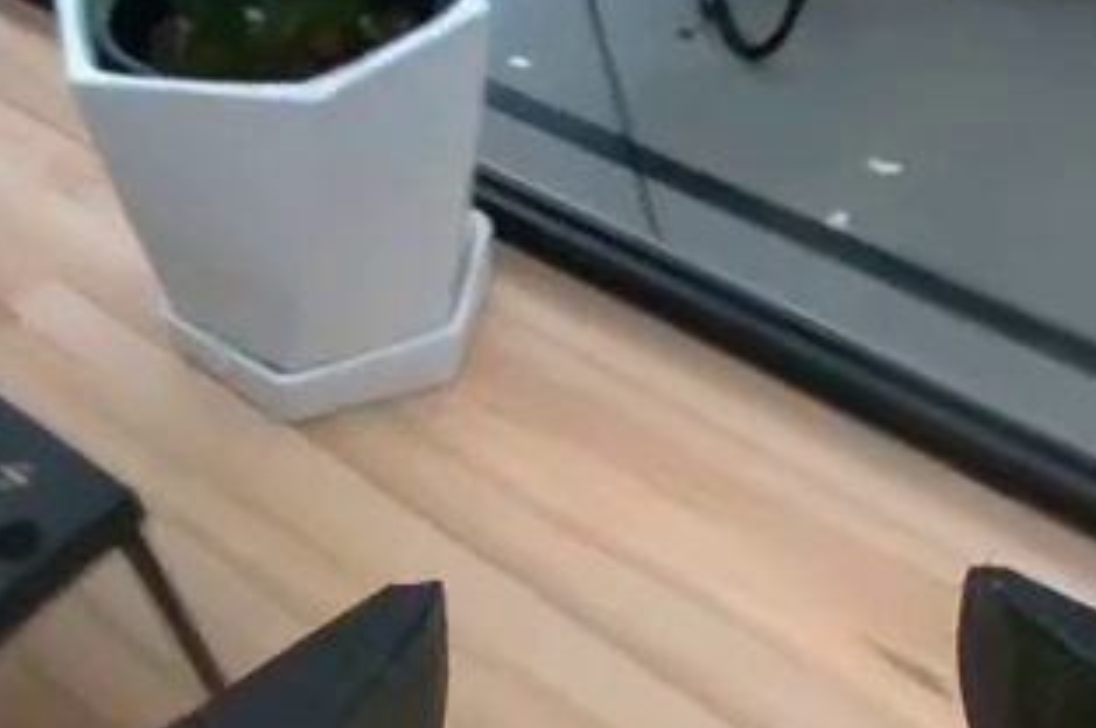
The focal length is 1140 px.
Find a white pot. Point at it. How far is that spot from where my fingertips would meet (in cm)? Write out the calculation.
Where the fingertips would meet: at (716, 619), depth ≈ 10.9 cm
White pot: at (292, 183), depth ≈ 34.8 cm
Forward = object depth - fingertip depth = 34.8 - 10.9 = 23.9 cm
Right of the fingertips ≈ -10.7 cm
Down from the fingertips ≈ -9.3 cm
Distance = √(forward² + right² + down²) = √(23.9² + (-10.7)² + (-9.3)²) = 27.8 cm
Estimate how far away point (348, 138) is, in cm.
34.4
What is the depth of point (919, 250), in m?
1.816
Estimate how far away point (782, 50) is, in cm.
222.3
